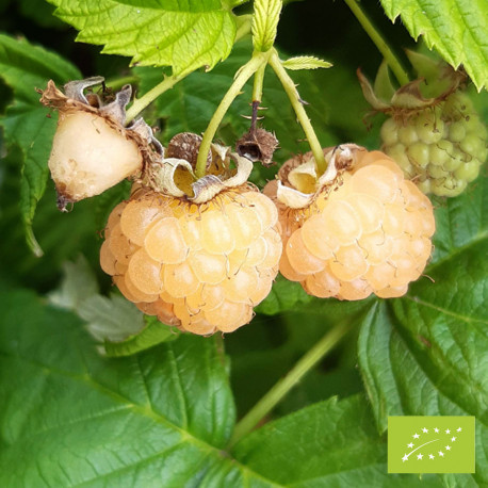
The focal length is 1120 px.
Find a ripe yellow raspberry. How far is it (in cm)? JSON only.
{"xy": [194, 256], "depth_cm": 12.2}
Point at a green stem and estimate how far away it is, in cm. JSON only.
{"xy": [289, 381], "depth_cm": 16.1}
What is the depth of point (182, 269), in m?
0.122
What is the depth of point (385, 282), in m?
0.134
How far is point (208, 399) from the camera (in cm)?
16.2
